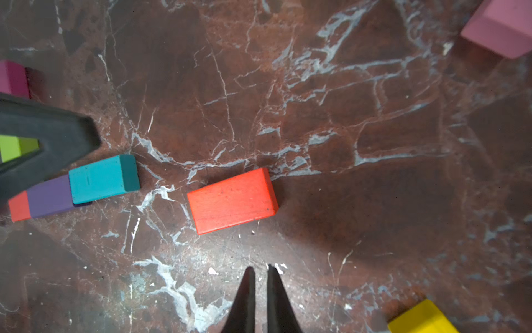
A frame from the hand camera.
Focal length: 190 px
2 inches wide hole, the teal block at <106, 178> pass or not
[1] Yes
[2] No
1

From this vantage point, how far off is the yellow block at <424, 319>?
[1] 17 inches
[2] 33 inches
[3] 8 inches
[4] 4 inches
4

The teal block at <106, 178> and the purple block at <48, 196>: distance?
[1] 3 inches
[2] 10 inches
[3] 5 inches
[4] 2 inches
1

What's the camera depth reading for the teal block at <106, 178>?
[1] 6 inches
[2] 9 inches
1

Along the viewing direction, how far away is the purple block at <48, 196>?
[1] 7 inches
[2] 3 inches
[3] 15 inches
1

